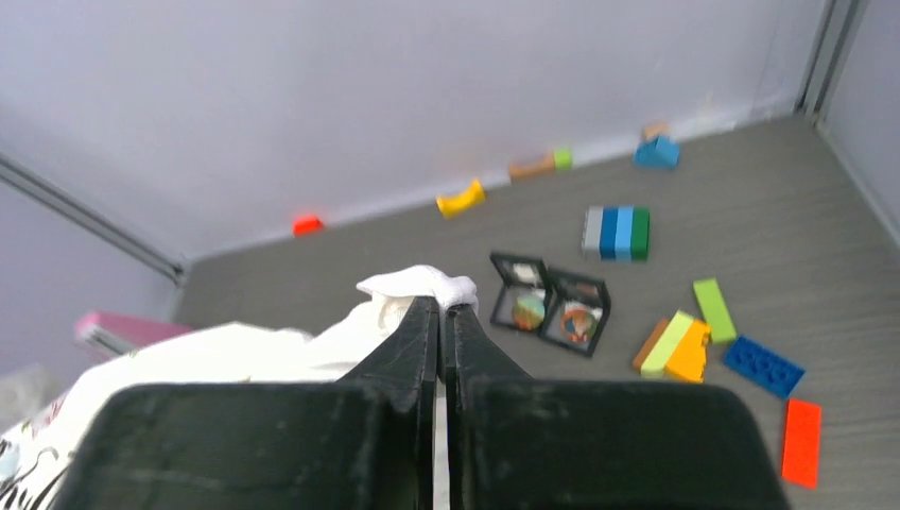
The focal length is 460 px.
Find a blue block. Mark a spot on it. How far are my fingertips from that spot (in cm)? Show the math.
Where the fingertips would meet: pixel (443, 308), depth ≈ 14.9 cm
Blue block: pixel (751, 360), depth ≈ 47.0 cm
Ahead = object depth − fingertip depth = 47.0 − 14.9 = 32.1 cm
Right of the fingertips ≈ 31.2 cm
Down from the fingertips ≈ 9.1 cm
Distance = √(ahead² + right² + down²) = √(32.1² + 31.2² + 9.1²) = 45.7 cm
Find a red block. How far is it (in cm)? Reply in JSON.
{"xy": [805, 413], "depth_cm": 43.7}
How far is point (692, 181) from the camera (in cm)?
62.9
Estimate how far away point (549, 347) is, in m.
0.577
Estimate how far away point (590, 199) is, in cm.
67.5
